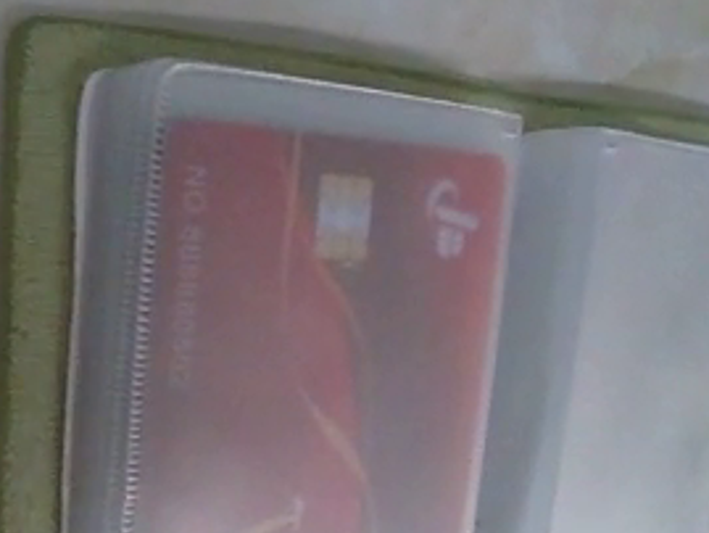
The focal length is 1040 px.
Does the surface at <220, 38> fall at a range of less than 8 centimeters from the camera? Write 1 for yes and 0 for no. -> 0
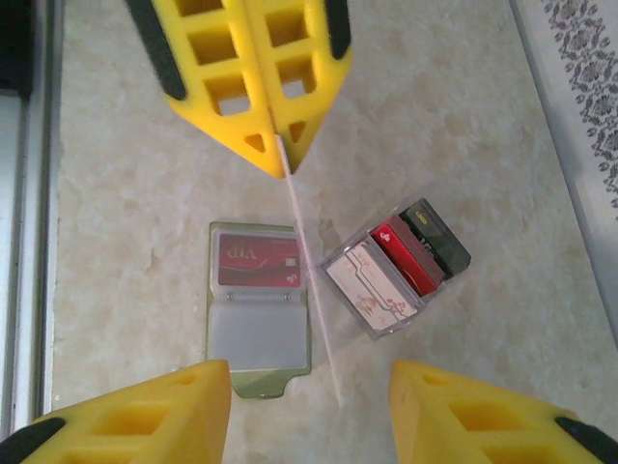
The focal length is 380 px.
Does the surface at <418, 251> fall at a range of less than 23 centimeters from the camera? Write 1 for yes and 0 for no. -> 0
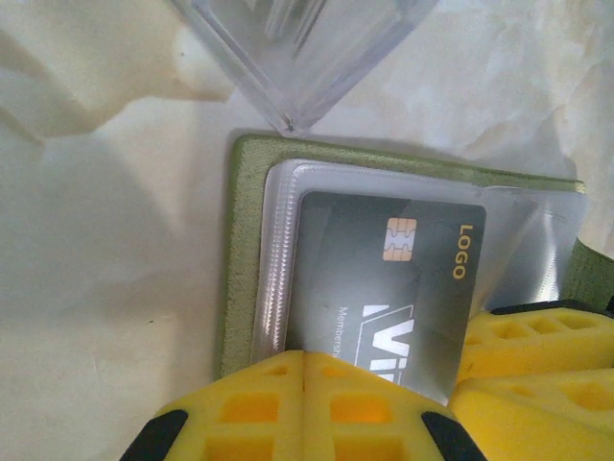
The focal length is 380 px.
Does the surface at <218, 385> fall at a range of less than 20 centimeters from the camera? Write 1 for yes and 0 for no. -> 1
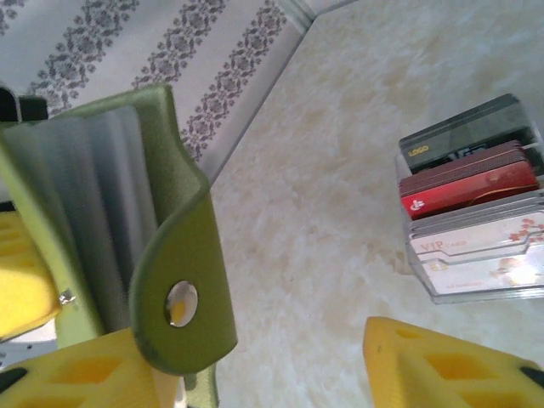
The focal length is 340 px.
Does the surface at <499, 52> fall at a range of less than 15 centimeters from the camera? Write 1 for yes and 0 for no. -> 0
